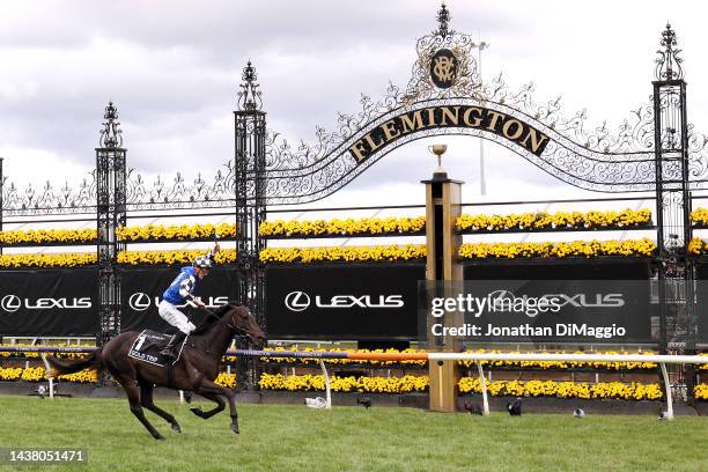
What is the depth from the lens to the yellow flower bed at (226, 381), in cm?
1967.2
